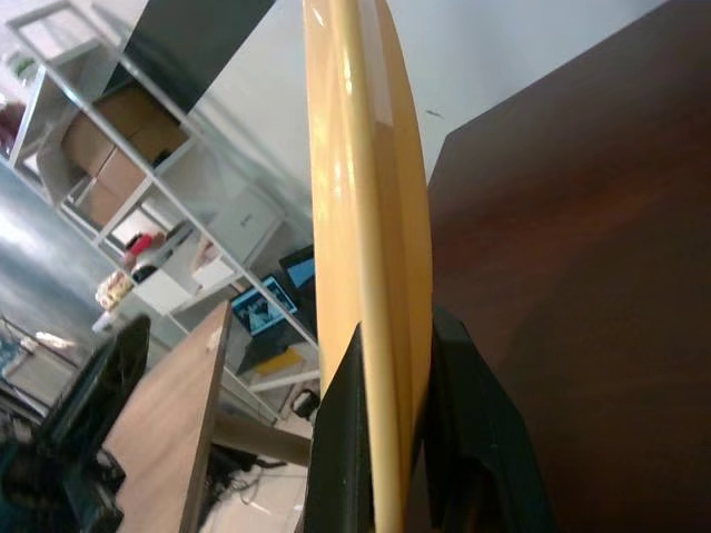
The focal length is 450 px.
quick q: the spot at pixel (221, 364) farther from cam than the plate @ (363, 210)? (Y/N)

Y

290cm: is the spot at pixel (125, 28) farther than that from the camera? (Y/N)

N

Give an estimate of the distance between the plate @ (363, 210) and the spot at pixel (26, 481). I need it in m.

roughly 0.262m

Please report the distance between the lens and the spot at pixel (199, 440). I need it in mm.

It's roughly 469mm from the lens.

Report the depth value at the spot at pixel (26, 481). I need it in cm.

22.8cm.

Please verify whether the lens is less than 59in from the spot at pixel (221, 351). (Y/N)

Y

